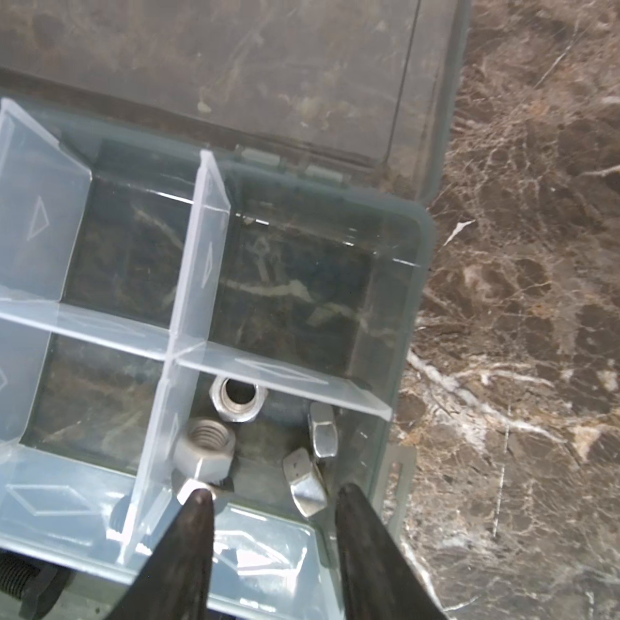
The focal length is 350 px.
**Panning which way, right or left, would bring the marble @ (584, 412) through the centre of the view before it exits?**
Right

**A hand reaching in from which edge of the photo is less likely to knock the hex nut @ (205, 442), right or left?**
Right

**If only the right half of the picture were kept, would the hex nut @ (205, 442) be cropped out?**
Yes

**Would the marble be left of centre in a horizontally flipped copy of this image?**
Yes

